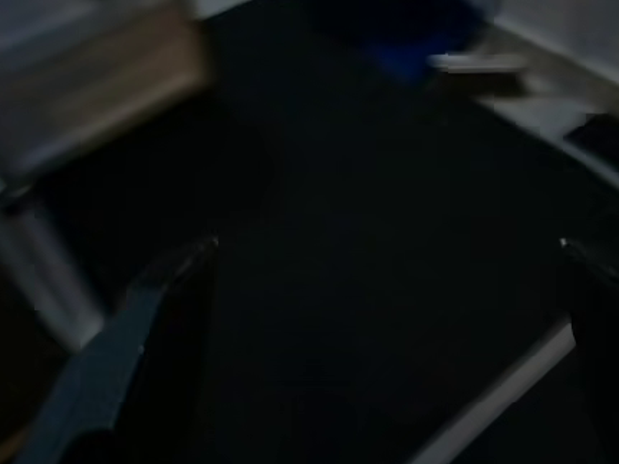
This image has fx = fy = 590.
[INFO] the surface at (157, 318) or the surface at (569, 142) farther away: The surface at (569, 142)
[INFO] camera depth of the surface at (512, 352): 86.8 cm
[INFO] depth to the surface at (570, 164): 108.9 cm
